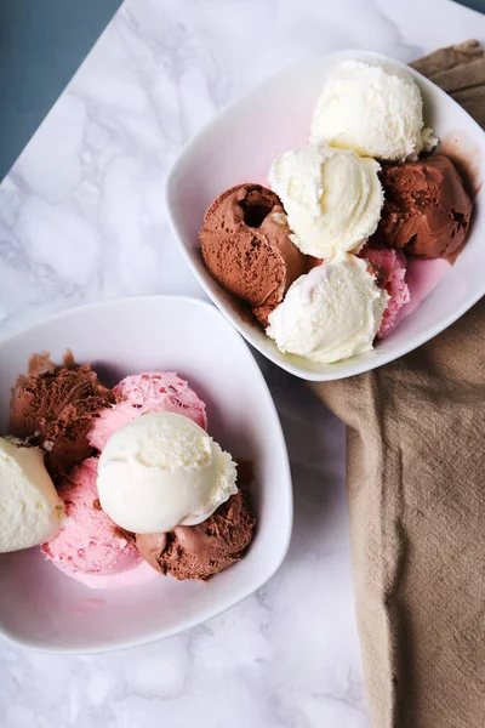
In camera coordinates, the chocolate ice cream scoop at (251, 246) has a depth of 47.1 centimetres.
In camera coordinates, the pink ice cream scoop at (92, 538) has a depth of 49.0 centimetres.
In camera coordinates, the ice cream scoop at (163, 475) has a depth of 46.0 centimetres.
A gripper closing on the ice cream scoop at (163, 475) needs an opening of about 5.7 centimetres.
Tip to tip, the chocolate ice cream scoop at (251, 246) measures about 6.0 centimetres.
Tip to tip, the pink ice cream scoop at (92, 538) measures about 5.2 centimetres.
